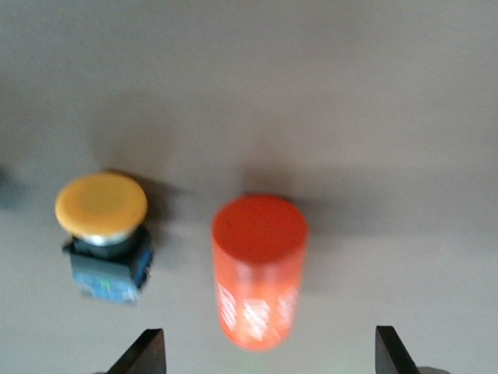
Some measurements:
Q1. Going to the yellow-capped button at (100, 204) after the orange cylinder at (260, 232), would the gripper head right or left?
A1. left

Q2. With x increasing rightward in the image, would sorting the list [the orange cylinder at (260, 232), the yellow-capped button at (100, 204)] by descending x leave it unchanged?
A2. yes

